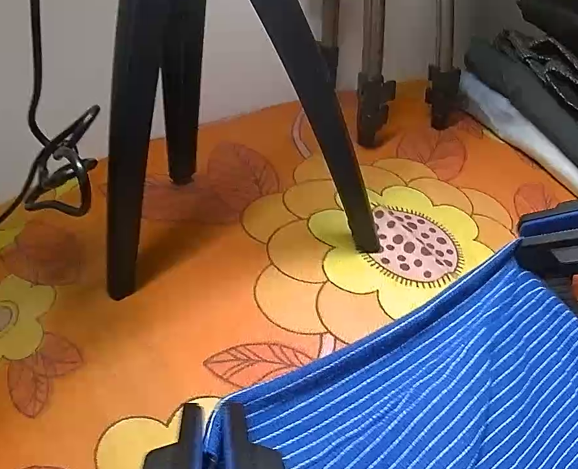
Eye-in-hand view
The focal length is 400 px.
Measured from the camera, the pants at <466, 433> is 112 millimeters away.
Measured from the camera, the spot at <34, 398> is 123 millimeters away.
Measured from the camera, the spot at <44, 404> is 122 millimeters away.
Measured from the camera, the spot at <343, 355> is 134 millimeters away.
